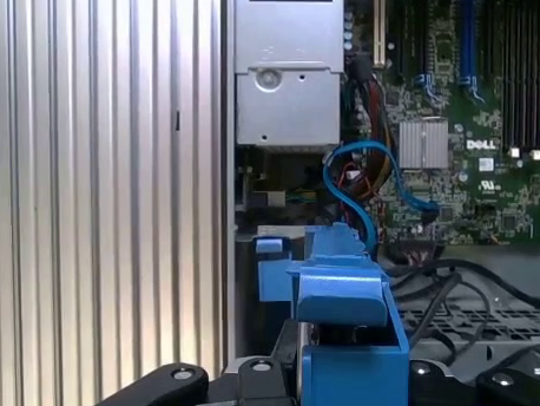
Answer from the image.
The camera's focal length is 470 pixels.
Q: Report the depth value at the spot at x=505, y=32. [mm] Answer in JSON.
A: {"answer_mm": 403}
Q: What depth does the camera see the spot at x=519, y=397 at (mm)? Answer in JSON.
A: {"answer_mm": 105}
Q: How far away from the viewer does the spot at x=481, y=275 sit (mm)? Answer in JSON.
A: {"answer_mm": 430}
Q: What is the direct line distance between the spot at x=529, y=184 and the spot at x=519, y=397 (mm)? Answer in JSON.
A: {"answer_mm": 363}
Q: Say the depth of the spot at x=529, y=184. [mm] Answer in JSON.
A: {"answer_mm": 414}
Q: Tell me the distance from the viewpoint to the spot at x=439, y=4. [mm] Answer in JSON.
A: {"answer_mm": 405}
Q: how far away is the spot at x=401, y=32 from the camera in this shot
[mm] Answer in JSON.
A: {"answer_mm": 406}
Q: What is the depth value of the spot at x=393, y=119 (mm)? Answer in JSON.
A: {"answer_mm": 415}
